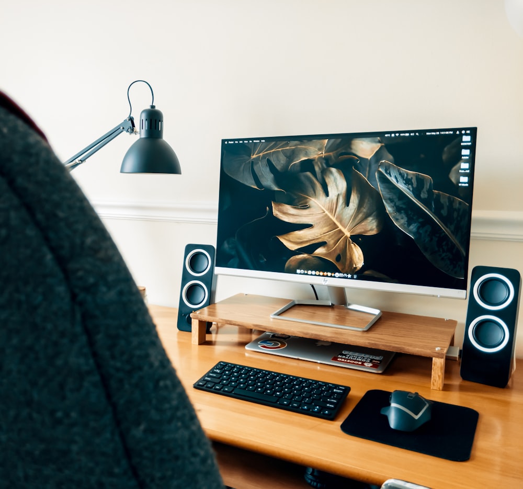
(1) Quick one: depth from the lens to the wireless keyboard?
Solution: 1.30 meters.
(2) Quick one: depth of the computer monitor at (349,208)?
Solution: 1.48 meters.
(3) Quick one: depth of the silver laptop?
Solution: 1.48 meters.
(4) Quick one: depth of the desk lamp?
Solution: 1.62 meters.
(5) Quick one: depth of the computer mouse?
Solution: 1.19 meters.
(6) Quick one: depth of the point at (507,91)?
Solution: 1.49 meters.
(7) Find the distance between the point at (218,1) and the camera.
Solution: 1.73 meters.
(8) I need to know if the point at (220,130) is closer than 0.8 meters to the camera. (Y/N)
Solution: N.
